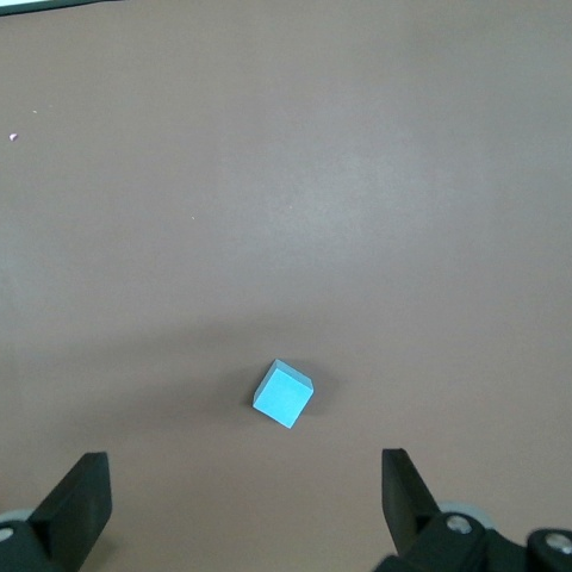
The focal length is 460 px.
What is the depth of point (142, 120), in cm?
63.5
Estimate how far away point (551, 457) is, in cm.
67.8
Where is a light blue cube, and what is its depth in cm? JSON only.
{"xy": [284, 392], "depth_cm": 60.7}
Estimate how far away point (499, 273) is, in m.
0.66
